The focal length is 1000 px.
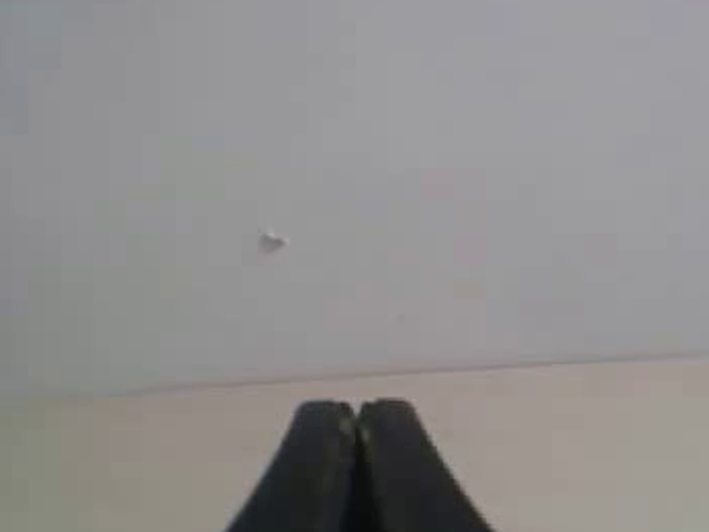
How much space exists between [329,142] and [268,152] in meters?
0.053

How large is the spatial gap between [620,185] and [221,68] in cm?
29.8

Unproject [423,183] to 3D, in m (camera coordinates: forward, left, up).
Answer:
(0.705, -0.049, 0.058)

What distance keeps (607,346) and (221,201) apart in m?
0.309

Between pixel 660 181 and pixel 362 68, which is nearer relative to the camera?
pixel 660 181

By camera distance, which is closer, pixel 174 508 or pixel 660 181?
pixel 660 181

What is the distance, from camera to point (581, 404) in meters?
0.670

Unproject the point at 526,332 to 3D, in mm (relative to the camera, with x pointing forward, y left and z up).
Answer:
(722, -122, -47)

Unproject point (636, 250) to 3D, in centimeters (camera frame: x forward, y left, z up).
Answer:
(66.0, -18.4, 1.0)

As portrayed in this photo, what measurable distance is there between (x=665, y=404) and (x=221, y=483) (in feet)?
0.978

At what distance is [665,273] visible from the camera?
65.9 centimetres

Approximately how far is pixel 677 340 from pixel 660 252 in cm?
6.4

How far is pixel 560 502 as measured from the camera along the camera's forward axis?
0.580m

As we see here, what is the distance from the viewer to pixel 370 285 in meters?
0.759

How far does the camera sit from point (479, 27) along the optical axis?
0.640 meters

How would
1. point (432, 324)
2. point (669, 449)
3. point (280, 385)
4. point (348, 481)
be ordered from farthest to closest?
point (280, 385) → point (432, 324) → point (669, 449) → point (348, 481)

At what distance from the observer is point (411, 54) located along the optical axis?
0.668m

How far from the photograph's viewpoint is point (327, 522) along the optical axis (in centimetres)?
9.0

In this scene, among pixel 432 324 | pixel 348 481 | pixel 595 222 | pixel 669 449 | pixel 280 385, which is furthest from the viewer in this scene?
pixel 280 385

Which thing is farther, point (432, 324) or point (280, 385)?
point (280, 385)

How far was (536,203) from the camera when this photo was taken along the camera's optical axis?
2.216 ft

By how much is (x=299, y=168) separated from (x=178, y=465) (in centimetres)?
23.2

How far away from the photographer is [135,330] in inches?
34.47
